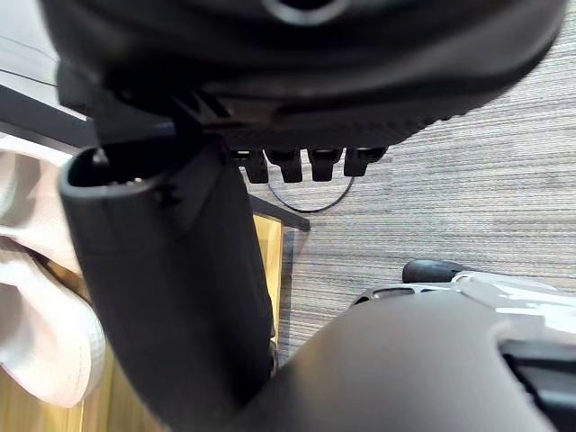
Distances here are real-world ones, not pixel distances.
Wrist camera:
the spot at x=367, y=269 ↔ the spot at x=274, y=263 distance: 19.0 cm
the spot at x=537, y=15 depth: 4.1 cm
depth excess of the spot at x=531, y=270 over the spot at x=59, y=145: 25.8 cm
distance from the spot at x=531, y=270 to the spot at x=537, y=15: 54.5 cm
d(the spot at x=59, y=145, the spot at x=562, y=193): 65.5 cm
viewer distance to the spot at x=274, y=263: 54.1 cm
